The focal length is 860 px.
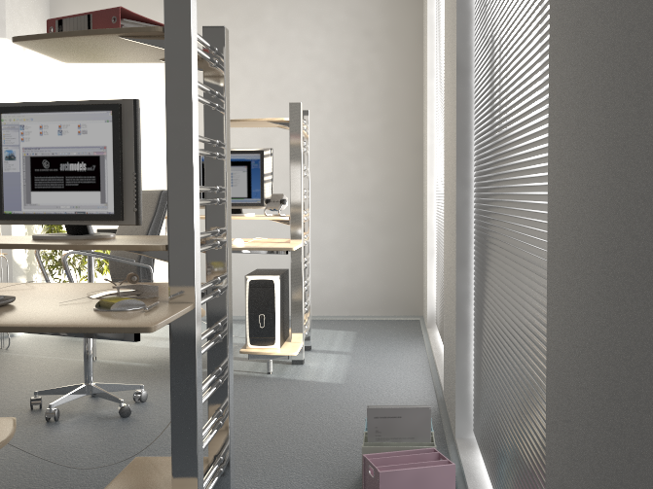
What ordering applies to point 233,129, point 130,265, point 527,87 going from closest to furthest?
1. point 527,87
2. point 130,265
3. point 233,129

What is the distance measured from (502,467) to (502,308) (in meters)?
0.46

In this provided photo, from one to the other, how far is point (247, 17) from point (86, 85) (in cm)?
141

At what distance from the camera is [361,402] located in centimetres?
423

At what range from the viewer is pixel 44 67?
698 centimetres

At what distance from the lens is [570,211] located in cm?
119

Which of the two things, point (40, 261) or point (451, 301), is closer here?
point (451, 301)

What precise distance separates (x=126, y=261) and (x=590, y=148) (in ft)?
10.4

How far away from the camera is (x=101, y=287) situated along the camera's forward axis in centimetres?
279

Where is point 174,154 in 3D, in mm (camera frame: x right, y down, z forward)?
(-406, -243, 2351)

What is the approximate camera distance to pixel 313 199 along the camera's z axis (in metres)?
7.01

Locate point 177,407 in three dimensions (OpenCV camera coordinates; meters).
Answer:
(-0.41, 0.45, 2.39)

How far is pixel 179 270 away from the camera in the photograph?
2.37m

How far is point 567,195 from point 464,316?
7.26 ft

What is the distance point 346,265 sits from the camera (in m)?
7.02

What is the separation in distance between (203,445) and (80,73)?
16.9 feet

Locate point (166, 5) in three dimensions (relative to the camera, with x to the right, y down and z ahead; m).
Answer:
(-0.42, -0.64, 2.33)

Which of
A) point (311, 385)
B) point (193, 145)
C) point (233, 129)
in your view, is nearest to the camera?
point (193, 145)

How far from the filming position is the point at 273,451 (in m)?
3.46

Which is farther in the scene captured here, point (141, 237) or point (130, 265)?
point (130, 265)

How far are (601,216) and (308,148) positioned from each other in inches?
182

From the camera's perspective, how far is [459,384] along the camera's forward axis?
340cm

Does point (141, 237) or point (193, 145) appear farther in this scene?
point (141, 237)
